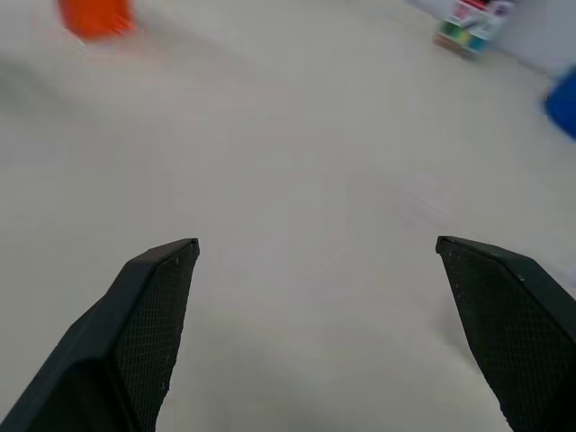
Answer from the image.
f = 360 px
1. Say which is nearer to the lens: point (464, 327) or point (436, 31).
Point (464, 327)
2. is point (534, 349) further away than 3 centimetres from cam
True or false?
True
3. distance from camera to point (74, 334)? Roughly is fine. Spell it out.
Six centimetres
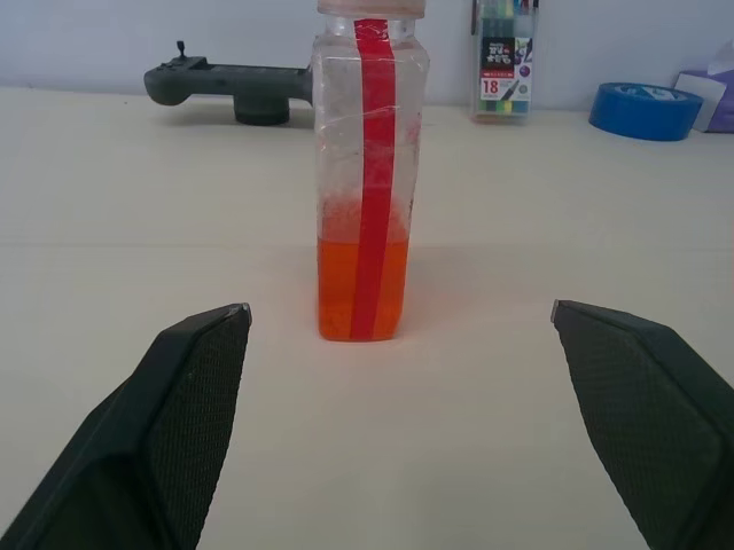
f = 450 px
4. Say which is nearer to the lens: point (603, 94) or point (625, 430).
Point (625, 430)
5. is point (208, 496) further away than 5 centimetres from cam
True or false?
True
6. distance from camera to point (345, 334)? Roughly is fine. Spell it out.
Twenty-two centimetres
